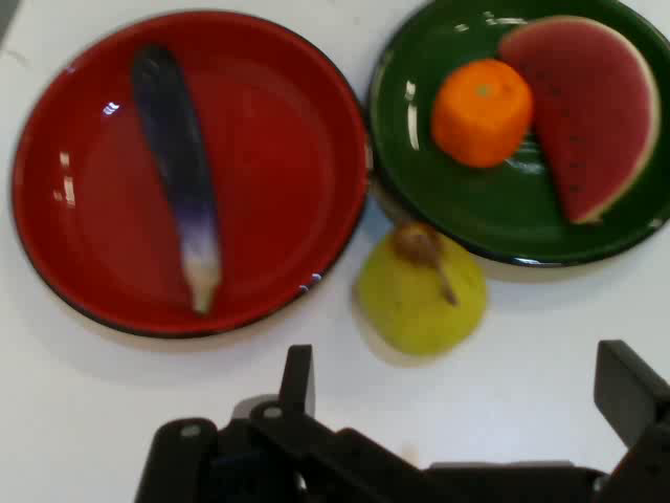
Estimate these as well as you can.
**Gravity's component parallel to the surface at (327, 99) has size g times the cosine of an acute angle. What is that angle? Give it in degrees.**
32

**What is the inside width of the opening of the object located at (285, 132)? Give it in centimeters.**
22.8

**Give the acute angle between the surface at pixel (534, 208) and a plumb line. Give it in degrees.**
87

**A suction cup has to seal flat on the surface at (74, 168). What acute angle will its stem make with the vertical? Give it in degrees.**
19

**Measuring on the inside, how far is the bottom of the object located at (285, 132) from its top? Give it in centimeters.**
3.5

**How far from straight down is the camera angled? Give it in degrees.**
20

